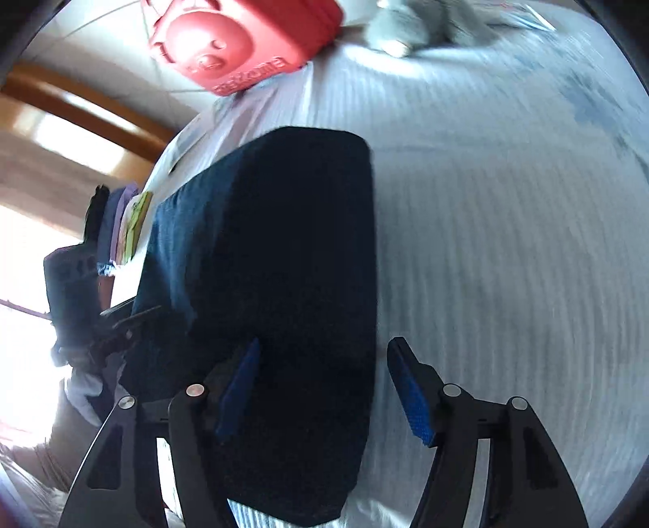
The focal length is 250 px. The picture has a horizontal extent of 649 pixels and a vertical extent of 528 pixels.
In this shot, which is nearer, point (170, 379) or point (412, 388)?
point (412, 388)

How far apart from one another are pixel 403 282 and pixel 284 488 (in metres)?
0.125

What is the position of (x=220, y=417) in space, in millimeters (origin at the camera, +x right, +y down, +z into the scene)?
(-31, 43, 62)

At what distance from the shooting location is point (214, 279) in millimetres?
115

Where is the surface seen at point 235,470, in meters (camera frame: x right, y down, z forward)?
(-0.040, 0.090, 0.084)

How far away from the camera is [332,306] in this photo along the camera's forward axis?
11.0 centimetres

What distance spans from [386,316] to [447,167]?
0.099m

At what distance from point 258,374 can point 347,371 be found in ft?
0.134

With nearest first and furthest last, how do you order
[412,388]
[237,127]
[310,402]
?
[412,388] < [310,402] < [237,127]

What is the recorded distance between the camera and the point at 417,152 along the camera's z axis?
0.145m

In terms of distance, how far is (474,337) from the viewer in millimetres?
105

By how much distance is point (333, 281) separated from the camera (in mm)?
112

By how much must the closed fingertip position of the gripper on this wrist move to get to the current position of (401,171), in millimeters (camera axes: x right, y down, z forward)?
(51, -105, 20)

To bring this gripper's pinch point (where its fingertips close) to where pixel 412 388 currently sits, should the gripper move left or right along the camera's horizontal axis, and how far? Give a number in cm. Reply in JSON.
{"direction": "right", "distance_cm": 3.1}

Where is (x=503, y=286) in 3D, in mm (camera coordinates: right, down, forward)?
(91, 5, 102)

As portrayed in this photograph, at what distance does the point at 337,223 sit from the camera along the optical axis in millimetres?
116

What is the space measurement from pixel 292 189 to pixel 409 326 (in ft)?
0.304

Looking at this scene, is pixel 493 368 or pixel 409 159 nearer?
pixel 493 368

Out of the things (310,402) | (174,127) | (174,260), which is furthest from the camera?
(174,127)

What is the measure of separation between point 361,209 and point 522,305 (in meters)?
0.096

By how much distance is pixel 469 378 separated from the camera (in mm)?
101

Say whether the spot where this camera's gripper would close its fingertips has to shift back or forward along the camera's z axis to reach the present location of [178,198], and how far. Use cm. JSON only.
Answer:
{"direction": "forward", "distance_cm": 2.2}

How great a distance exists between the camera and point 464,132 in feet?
0.418

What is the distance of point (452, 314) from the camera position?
0.376ft

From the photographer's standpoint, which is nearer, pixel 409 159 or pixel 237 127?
pixel 409 159

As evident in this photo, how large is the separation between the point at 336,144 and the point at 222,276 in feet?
0.299

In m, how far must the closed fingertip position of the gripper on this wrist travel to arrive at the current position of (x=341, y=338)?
0.022
